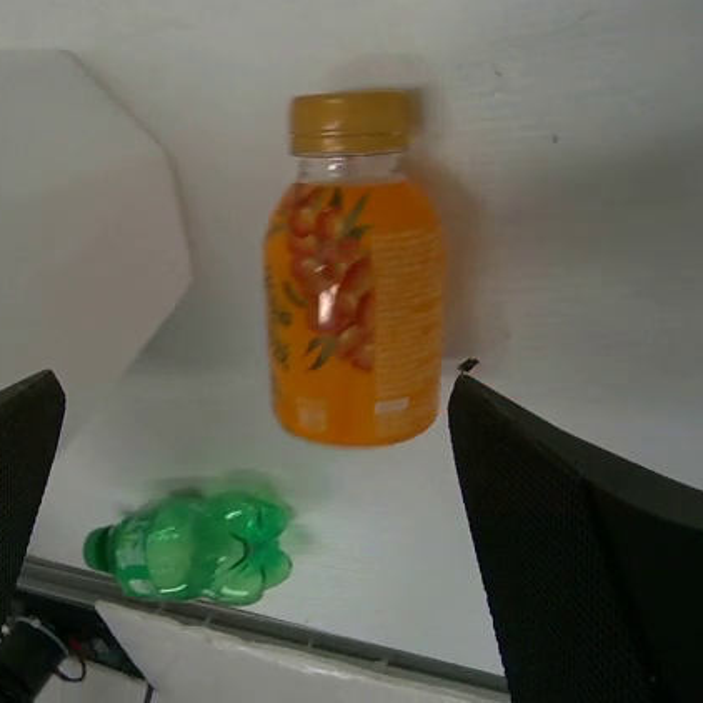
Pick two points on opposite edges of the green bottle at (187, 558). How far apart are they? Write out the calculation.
True size ≈ 5.9 cm
Endpoints: (187, 493), (187, 598)
Size in the image = 598 − 493 = 105 px
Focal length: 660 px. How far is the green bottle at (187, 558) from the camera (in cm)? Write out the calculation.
Depth = focal length × true size / size in the image = 660 × 5.9 / 105 = 37.1 cm
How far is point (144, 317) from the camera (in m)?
0.279
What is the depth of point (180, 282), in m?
0.304
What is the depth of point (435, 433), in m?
0.301
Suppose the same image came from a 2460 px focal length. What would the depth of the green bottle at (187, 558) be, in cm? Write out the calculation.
Depth = focal length × true size / size in the image = 2460 × 5.9 / 105 = 138.2 cm
